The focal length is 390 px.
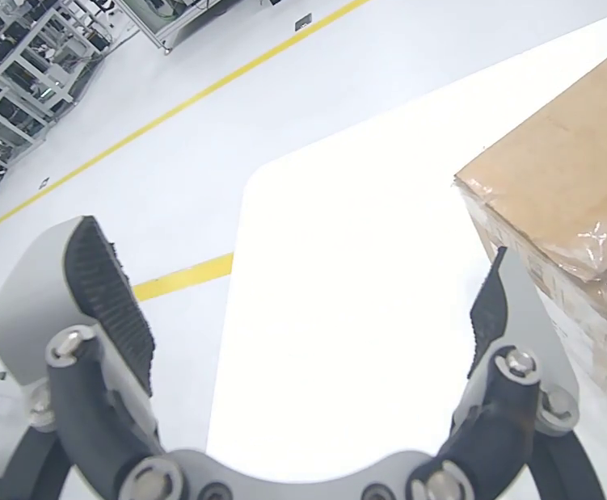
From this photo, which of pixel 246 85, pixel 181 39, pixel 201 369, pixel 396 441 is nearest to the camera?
pixel 396 441

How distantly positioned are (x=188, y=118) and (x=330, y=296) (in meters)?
2.281

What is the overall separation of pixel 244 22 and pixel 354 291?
2890mm

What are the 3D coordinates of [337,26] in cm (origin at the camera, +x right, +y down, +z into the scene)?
(18.5, -121.3, 201.8)

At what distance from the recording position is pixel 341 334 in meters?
0.452

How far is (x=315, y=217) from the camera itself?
56.5cm

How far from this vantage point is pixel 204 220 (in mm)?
1792

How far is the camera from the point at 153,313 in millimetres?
1658

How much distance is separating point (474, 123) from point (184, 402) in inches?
49.63

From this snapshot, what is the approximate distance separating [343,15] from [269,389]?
2149mm

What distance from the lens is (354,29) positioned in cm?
191.9

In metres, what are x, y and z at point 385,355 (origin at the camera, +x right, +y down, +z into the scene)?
(0.087, 0.111, 0.413)

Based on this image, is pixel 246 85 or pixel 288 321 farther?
pixel 246 85

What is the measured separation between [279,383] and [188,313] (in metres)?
1.168

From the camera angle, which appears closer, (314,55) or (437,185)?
(437,185)

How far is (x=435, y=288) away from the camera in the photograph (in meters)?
0.419

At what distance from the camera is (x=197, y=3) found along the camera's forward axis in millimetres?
2968

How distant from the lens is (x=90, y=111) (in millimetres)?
3695

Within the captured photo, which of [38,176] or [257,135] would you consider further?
[38,176]

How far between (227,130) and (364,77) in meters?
0.808

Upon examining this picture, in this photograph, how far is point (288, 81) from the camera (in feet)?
6.545

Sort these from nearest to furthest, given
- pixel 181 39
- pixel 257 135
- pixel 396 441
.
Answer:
pixel 396 441 < pixel 257 135 < pixel 181 39

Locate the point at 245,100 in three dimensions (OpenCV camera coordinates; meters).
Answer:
(-0.329, -0.847, 2.143)
